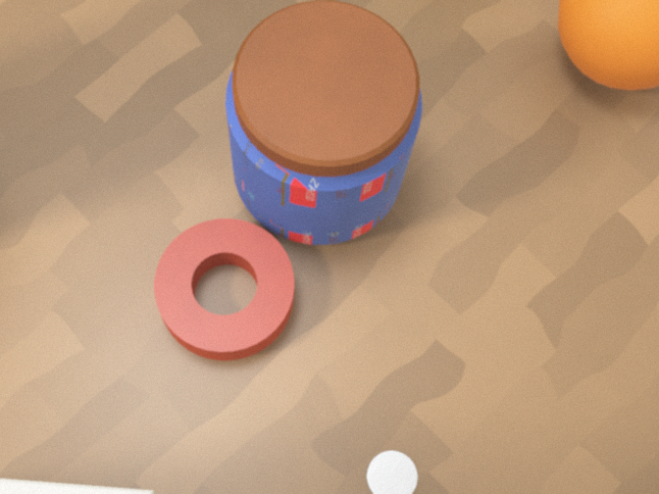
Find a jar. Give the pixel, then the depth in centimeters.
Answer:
(322, 120), 39.9 centimeters

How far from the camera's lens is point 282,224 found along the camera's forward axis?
0.460m

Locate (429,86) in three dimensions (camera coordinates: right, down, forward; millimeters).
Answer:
(55, -89, 517)

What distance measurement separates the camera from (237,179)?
0.463 m

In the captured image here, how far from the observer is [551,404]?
46.1 centimetres

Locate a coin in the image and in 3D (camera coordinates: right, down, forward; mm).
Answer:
[391,473], at (30, 108, 444)

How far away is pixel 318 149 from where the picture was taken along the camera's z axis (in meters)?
0.395

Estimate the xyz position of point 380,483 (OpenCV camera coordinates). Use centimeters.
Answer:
(2.4, 11.2, 44.2)

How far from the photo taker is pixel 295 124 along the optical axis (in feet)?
1.306

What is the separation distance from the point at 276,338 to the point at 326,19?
157mm

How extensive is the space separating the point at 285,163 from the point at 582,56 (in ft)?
0.608

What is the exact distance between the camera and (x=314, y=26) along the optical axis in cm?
41.5

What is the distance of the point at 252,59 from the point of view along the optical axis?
40.8 centimetres

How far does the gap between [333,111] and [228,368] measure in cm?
14.1

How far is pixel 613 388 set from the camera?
465 millimetres

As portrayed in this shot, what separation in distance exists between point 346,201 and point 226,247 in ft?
0.234
